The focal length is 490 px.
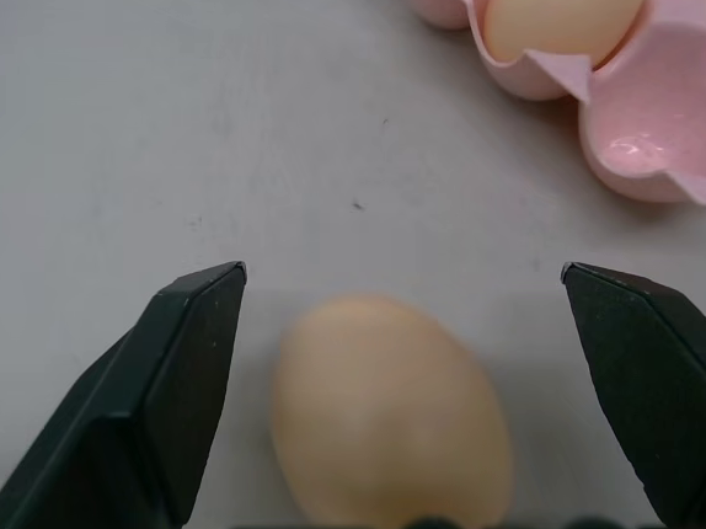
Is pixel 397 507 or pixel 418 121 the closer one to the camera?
pixel 397 507

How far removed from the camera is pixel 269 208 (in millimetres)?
128

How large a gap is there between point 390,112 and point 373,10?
0.168 feet

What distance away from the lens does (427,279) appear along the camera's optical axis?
117mm

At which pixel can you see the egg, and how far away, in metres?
(390, 413), 0.083 metres

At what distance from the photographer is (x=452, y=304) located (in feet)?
0.37

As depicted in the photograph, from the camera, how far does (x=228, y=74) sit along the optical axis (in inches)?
6.01

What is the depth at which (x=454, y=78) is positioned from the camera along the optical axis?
0.506 ft

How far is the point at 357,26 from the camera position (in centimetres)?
16.5

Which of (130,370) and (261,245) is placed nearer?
(130,370)

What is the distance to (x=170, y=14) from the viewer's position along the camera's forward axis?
16.7cm

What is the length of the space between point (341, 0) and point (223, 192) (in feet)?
0.30

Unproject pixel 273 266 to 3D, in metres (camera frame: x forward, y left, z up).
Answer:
(0.119, 0.019, 0.000)

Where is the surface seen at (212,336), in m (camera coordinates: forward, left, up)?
(0.081, 0.023, -0.012)

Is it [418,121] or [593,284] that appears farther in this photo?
[418,121]

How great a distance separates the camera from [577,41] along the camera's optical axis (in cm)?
12.0

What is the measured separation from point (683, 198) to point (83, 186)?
150 mm

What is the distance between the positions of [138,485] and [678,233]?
132 mm
